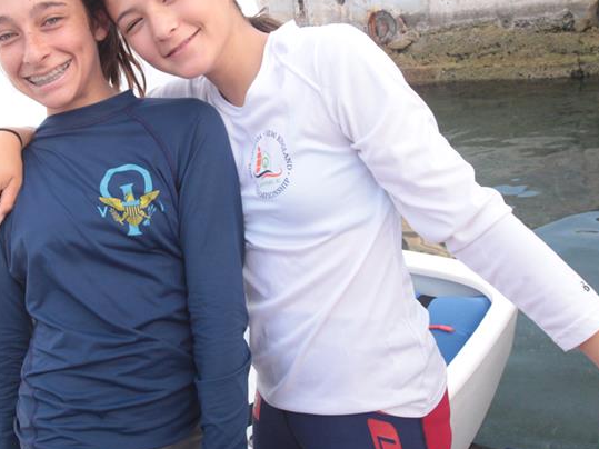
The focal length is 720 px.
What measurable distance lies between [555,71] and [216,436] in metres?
7.16

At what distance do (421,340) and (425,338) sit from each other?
0.04 ft

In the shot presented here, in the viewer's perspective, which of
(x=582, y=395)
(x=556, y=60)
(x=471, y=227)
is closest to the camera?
(x=471, y=227)

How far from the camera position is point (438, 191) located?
0.86 m

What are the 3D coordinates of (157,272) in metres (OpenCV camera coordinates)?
(-0.18, 0.06, 0.93)

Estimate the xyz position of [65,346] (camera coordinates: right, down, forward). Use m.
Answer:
(-0.30, 0.15, 0.91)

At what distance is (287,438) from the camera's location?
1.04m

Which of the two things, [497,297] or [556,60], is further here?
[556,60]

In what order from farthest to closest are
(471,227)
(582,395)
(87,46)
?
(582,395) > (87,46) > (471,227)

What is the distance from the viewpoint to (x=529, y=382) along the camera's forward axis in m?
2.83

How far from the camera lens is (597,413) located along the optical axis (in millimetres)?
2596

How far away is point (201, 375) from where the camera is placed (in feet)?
2.96

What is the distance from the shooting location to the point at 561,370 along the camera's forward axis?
2.88 metres

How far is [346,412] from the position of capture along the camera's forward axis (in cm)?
94

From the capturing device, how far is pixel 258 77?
3.10 feet

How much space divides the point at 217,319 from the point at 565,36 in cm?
713

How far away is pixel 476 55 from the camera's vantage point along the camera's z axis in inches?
313

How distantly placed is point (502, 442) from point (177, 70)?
6.65ft

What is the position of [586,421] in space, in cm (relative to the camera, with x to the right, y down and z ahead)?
(103, 71, 256)

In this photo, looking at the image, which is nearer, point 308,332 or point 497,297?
point 308,332

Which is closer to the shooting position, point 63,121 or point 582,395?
point 63,121

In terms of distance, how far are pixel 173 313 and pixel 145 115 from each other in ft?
0.91

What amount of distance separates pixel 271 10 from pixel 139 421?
970 centimetres
